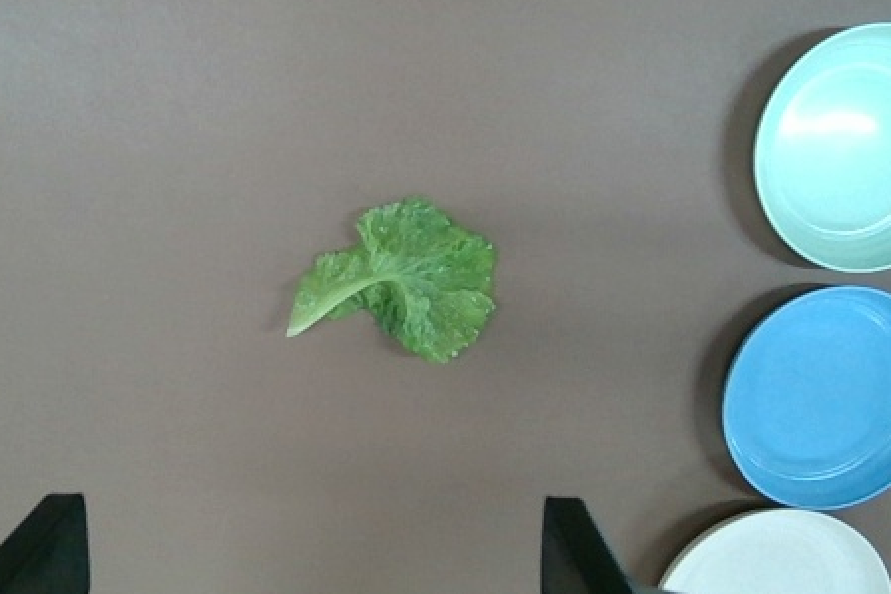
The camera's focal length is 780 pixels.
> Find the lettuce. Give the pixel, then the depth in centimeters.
<401, 282>, 59.9 centimetres
